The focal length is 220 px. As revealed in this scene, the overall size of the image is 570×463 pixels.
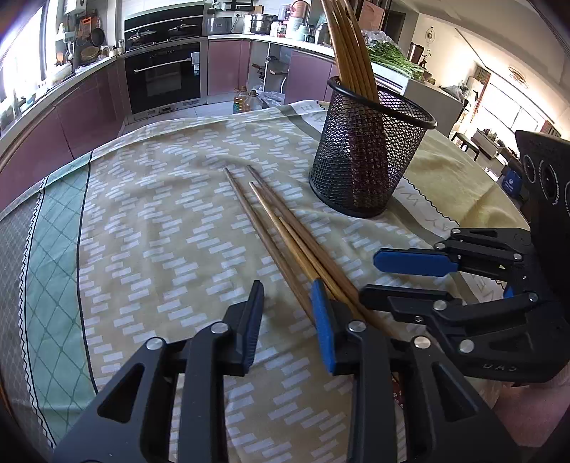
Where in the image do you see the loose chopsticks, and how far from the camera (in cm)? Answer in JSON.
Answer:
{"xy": [281, 232], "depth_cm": 15.6}

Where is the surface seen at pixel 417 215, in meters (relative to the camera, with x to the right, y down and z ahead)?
(0.133, -0.015, 0.194)

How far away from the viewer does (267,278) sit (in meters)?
0.136

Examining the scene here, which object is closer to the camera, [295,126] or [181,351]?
[181,351]

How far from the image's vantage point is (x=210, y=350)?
0.064 metres

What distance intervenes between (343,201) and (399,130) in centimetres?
7.5

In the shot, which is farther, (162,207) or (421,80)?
(421,80)

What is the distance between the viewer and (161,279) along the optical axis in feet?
0.400

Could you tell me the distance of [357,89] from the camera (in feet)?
0.475

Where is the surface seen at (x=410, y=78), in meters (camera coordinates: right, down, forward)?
(0.447, -0.547, 0.553)

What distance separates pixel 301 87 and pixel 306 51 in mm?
235

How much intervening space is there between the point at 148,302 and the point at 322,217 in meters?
0.141

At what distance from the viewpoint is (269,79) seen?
4.654ft

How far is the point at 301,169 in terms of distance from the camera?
210 mm

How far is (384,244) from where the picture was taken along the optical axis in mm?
165

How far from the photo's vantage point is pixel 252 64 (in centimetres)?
157.0

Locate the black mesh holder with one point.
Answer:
[367,156]

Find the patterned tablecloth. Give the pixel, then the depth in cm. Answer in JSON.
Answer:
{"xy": [160, 221], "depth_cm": 14.8}

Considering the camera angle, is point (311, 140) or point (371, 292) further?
point (311, 140)

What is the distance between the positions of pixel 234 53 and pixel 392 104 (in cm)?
229.8
